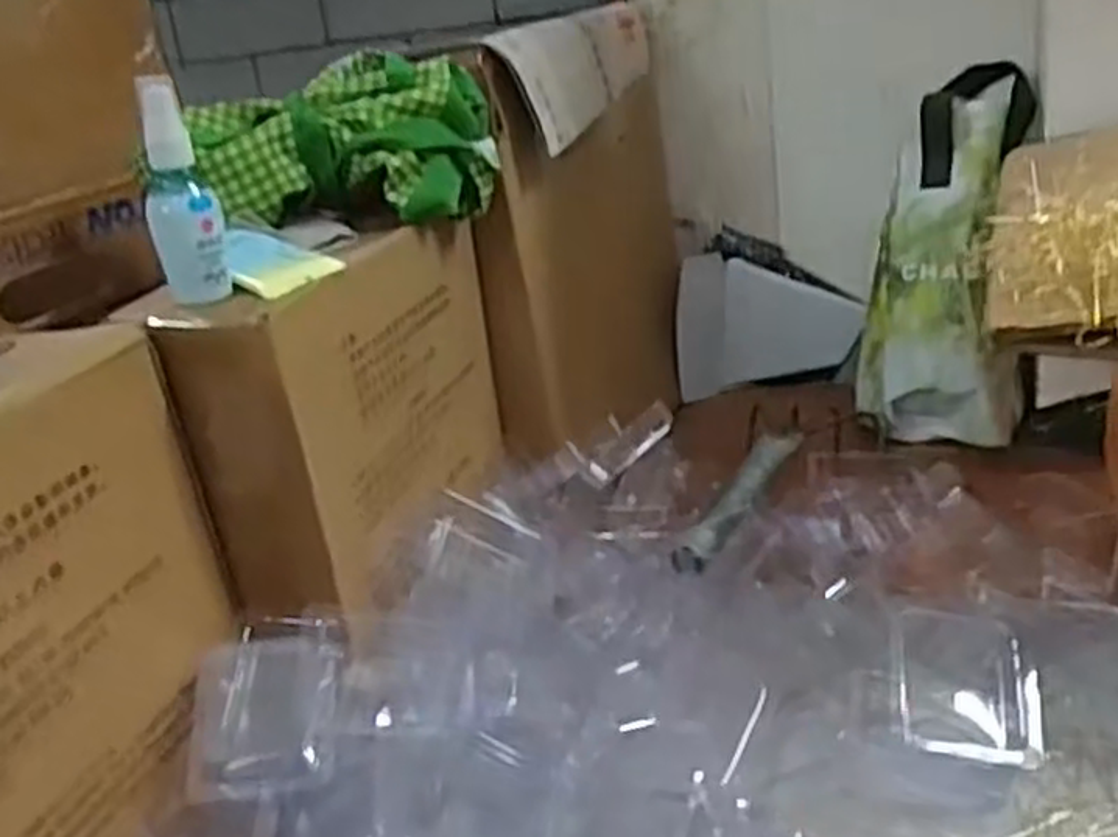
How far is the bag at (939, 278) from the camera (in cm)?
90.8
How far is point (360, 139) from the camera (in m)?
0.676
